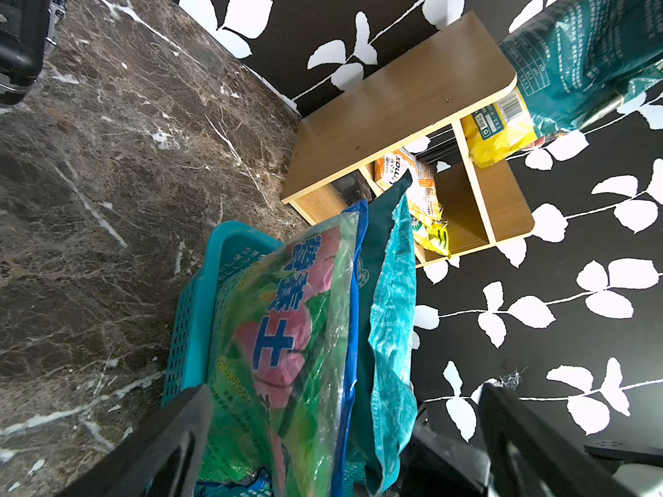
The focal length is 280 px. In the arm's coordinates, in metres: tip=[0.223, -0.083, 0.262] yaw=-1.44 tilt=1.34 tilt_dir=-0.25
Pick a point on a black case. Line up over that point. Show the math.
Black case: at (20, 25)
Going straight down, the gripper lands at: (55, 436)
Gap right in the picture ≈ -0.159 m
Gap up in the picture ≈ 0.223 m
Picture right, in the arm's axes = (cos(yaw), sin(yaw)) = (cos(-1.44), sin(-1.44)) = (0.130, -0.991)
Picture up, in the arm's axes = (-sin(yaw), cos(yaw)) = (0.991, 0.130)
Move = gap right × picture right + gap up × picture up = -0.159 × (0.130, -0.991) + 0.223 × (0.991, 0.130) = (0.200, 0.187) m
New position = tip + move = (0.223, -0.083) + (0.200, 0.187) = (0.423, 0.104) m
Distance to move = √(0.200² + 0.187²) = 0.274 m
Lined up before the move (within 0.02 m)? 0.274 ≥ 0.02, so no
